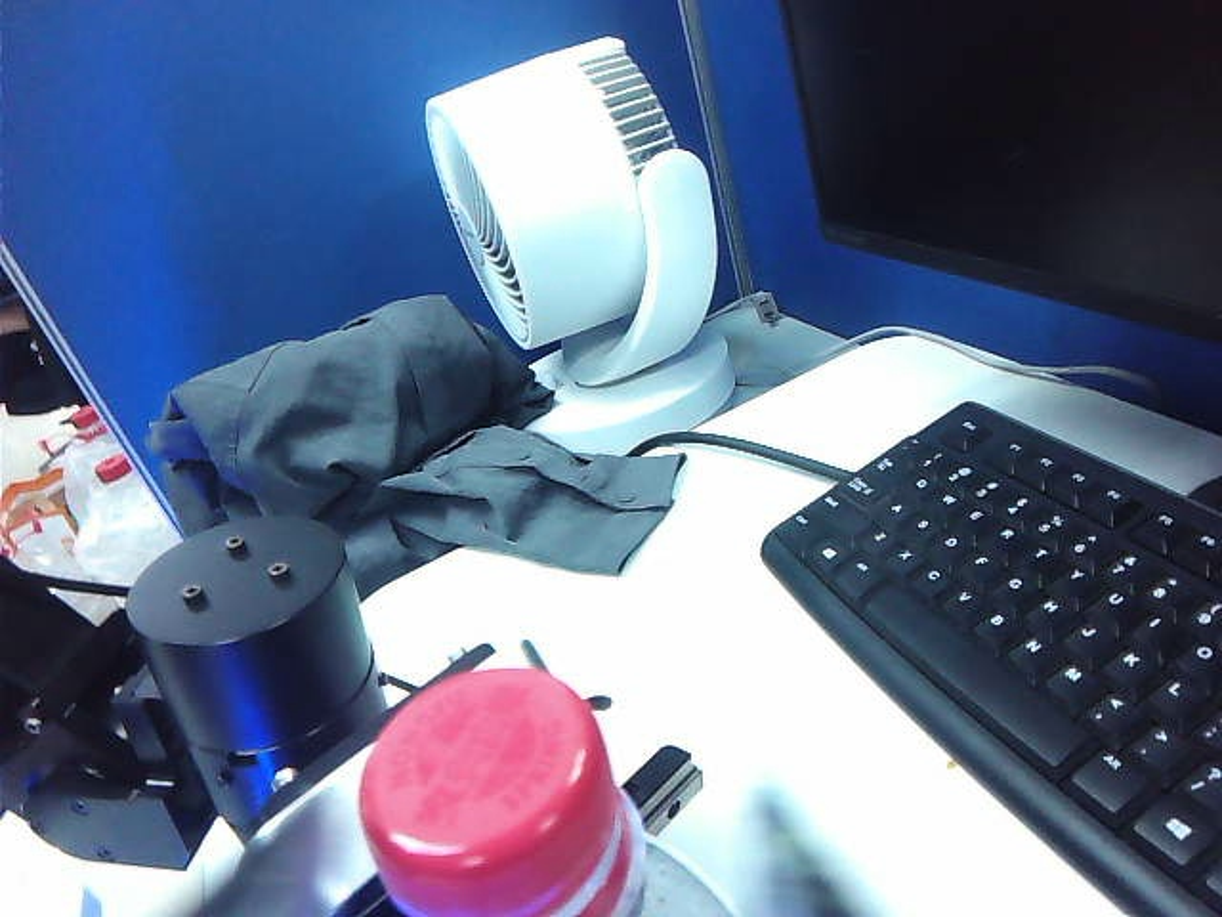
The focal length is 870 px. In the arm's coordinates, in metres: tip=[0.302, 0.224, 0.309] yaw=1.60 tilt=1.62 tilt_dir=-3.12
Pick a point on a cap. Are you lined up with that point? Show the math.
Cap: at (491, 784)
Where the gripper would land if lowered vertically: (576, 879)
Offset right in the picture ≈ -0.011 m
Offset up in the picture ≈ 0.010 m
Picture right, in the arm's axes = (cos(yaw), sin(yaw)) = (cos(1.60), sin(1.60)) = (-0.029, 1.000)
Picture up, in the arm's axes = (-sin(yaw), cos(yaw)) = (-1.000, -0.029)
Move = offset right × picture right + offset up × picture up = -0.011 × (-0.029, 1.000) + 0.010 × (-1.000, -0.029) = (-0.010, -0.011) m
Goal = tip + move = (0.302, 0.224) + (-0.010, -0.011) = (0.292, 0.213) m
Distance to move = √((-0.010)² + (-0.011)²) = 0.015 m
Lined up (within 0.02 m)? 0.015 < 0.02, so yes
